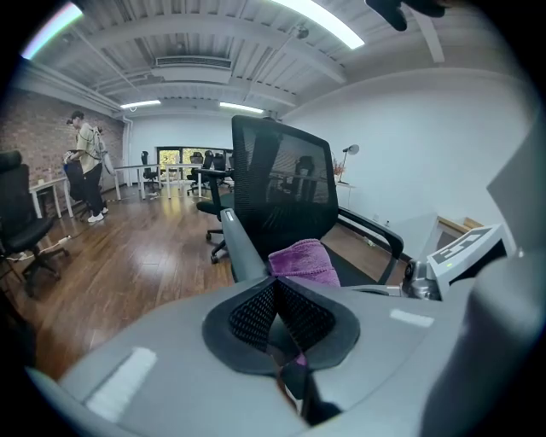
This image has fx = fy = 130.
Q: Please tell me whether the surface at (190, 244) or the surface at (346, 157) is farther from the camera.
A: the surface at (346, 157)
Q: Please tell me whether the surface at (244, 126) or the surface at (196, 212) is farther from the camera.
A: the surface at (196, 212)
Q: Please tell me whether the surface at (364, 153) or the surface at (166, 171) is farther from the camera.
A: the surface at (166, 171)
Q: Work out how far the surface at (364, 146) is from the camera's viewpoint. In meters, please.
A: 1.68 metres
